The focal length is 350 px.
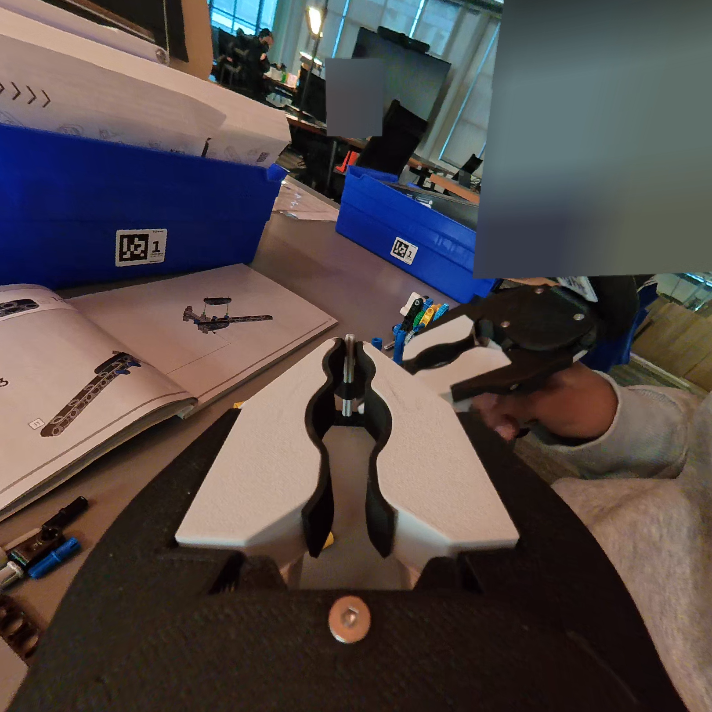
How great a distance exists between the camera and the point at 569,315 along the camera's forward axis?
0.745ft

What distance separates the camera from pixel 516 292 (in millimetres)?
262

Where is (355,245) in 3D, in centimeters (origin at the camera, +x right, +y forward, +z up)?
(0.0, 61.6, 18.4)

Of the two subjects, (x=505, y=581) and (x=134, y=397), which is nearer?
(x=505, y=581)

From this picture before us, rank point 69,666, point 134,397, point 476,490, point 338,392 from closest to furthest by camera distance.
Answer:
point 69,666
point 476,490
point 338,392
point 134,397

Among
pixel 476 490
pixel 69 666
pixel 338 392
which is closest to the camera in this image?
pixel 69 666

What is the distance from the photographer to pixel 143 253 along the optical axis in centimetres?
28.8

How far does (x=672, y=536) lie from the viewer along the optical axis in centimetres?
17.0

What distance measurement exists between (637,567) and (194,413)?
24.5cm

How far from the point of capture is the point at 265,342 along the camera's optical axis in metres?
0.288

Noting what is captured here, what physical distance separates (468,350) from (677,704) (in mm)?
201

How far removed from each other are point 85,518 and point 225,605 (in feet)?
0.455

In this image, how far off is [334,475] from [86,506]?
0.120m

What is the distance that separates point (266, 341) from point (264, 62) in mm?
2605

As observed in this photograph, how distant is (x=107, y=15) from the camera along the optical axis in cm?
34.4

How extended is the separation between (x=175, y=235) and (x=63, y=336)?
5.49 inches

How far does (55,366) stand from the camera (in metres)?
0.178

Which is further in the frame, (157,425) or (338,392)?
(157,425)

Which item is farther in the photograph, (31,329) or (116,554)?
(31,329)

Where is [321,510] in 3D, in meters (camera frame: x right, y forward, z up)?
(-0.007, 0.068, -0.031)

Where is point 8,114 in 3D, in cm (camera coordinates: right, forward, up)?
(-17.6, 18.8, 12.1)

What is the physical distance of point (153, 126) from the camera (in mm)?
239

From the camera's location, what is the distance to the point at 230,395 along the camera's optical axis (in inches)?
9.15
